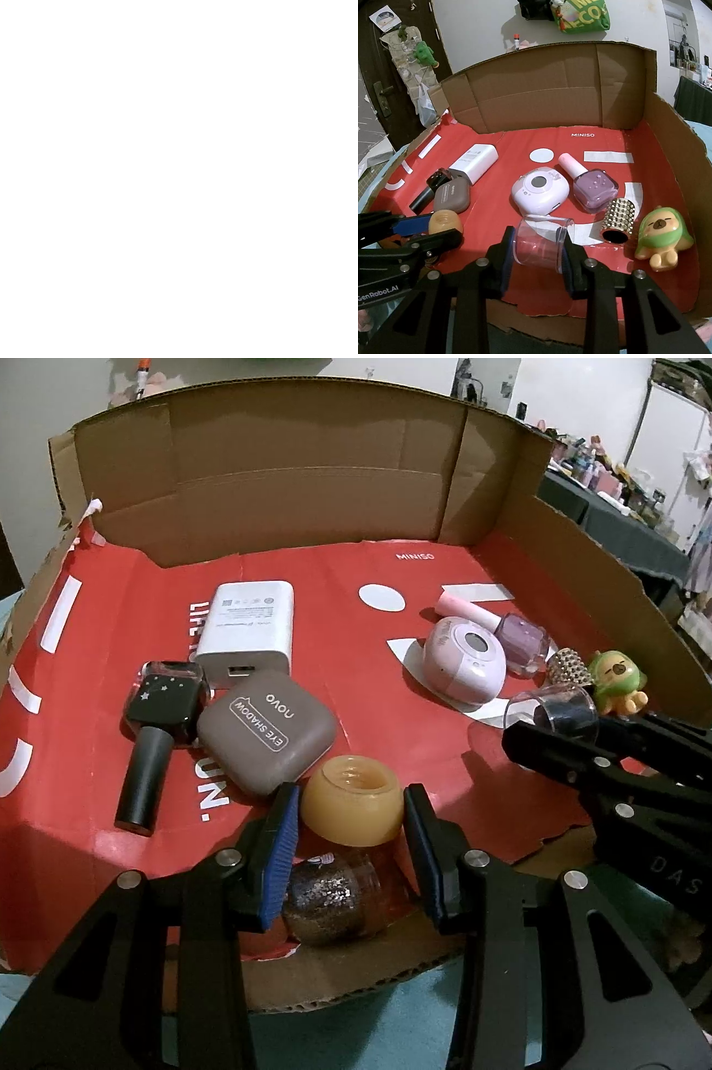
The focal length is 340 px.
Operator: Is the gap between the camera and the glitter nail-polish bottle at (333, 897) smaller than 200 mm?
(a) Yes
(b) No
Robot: (a) Yes
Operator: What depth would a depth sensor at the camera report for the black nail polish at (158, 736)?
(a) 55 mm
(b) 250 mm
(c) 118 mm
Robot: (c) 118 mm
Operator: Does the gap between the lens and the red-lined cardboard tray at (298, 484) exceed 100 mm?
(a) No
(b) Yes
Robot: (b) Yes
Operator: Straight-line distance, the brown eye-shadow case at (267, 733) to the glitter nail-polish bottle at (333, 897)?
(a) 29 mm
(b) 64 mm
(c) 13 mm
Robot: (b) 64 mm
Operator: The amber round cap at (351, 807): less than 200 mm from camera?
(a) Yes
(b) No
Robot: (a) Yes
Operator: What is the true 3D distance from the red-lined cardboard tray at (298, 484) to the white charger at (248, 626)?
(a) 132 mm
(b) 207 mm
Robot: (a) 132 mm
